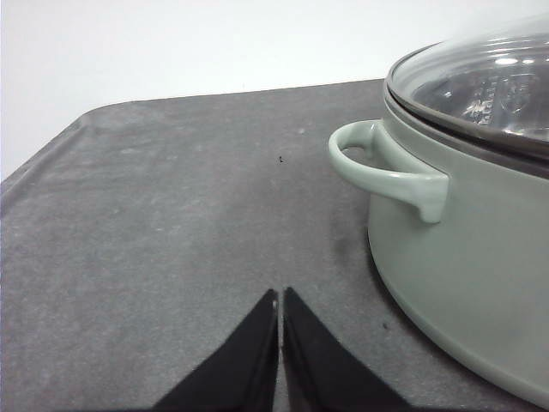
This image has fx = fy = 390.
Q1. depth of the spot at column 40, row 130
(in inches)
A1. 29.7 in.

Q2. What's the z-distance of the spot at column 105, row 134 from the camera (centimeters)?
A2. 62.6 cm.

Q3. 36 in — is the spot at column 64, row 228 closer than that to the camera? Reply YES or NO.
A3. YES.

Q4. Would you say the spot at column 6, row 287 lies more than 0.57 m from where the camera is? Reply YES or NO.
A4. NO.

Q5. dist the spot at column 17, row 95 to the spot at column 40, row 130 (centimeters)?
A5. 7.2 cm.

